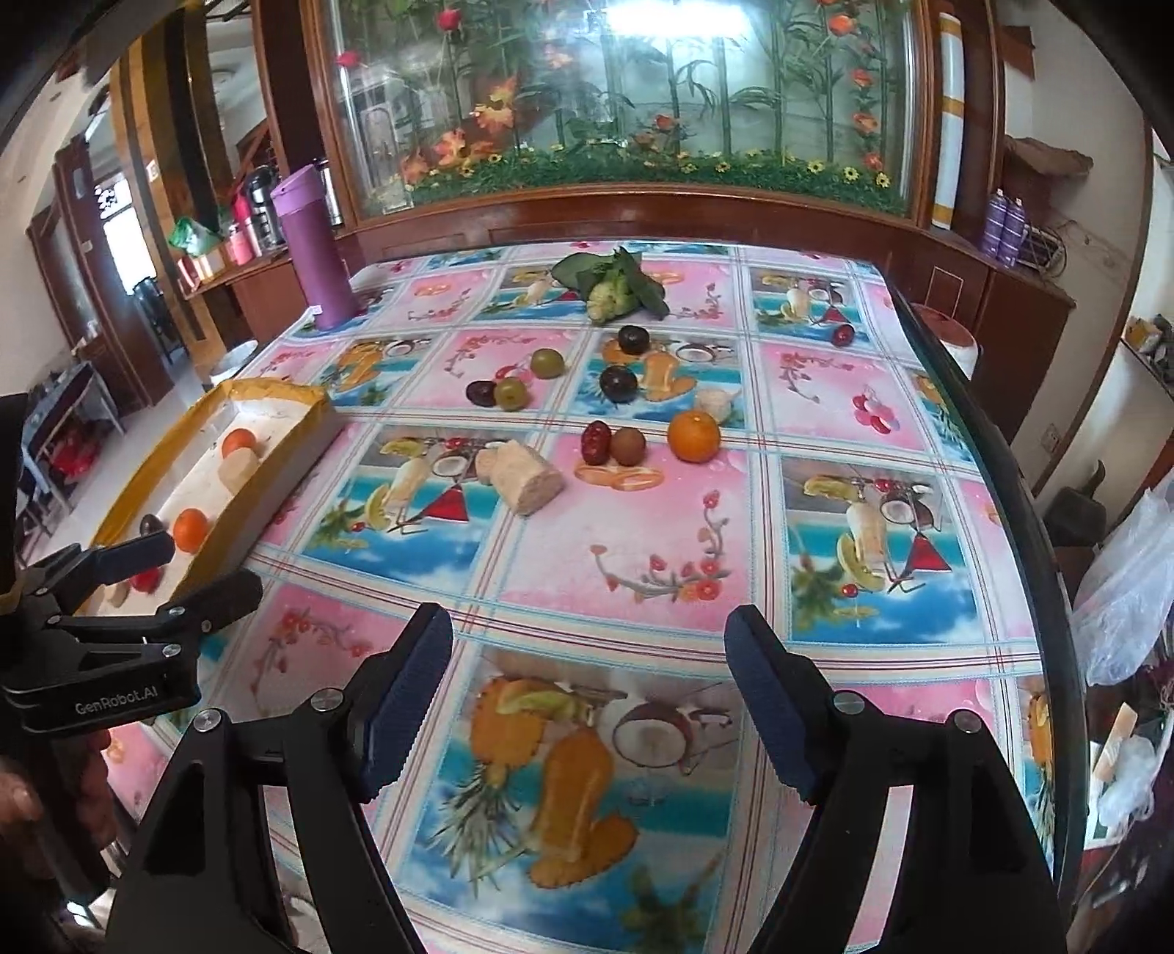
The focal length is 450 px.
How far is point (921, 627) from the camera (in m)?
0.177
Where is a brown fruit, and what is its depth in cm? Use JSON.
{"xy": [628, 446], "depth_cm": 26.2}
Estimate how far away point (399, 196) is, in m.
1.159
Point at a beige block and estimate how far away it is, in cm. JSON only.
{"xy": [525, 478], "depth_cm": 23.6}
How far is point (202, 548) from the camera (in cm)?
20.7
